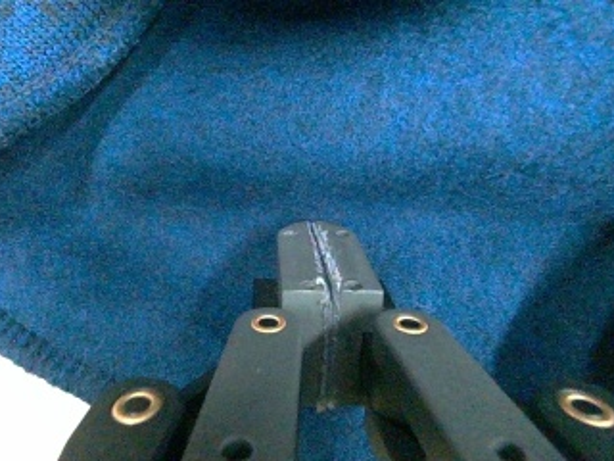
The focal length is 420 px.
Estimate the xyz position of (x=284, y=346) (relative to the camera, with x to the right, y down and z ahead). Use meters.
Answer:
(-0.004, 0.019, 0.067)

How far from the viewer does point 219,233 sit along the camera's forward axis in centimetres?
10.7

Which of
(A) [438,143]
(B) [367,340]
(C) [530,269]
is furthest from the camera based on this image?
(C) [530,269]

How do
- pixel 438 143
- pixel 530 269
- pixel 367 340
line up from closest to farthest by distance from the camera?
pixel 367 340 < pixel 438 143 < pixel 530 269

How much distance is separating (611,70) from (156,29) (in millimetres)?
112

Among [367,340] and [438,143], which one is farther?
[438,143]

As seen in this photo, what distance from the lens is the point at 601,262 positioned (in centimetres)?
11.7

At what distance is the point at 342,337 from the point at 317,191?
39 millimetres

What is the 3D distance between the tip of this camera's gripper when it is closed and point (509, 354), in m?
0.063

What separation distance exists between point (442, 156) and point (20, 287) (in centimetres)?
10.3

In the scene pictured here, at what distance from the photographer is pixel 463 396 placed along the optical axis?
0.057 m

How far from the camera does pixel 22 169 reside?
90 millimetres

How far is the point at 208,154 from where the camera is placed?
0.118 meters

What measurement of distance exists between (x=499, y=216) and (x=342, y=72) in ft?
0.186

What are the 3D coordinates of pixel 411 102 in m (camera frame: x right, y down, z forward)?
(0.025, -0.030, 0.101)

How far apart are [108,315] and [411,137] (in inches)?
3.35

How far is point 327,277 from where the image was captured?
0.085 metres

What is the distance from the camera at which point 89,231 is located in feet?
0.327

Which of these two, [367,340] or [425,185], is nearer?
[367,340]

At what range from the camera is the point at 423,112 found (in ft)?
0.330

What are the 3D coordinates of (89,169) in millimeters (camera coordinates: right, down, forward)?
(-53, -15, 97)

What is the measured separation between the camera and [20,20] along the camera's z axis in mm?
85

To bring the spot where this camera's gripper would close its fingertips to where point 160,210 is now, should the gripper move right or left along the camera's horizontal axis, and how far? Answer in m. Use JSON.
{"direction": "left", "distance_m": 0.038}

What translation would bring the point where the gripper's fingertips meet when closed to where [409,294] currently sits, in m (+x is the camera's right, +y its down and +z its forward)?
(0.027, 0.010, 0.002)

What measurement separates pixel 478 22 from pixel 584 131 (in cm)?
3.9

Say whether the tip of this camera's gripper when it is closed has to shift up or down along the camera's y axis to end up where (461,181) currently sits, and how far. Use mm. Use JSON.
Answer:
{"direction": "up", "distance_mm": 20}
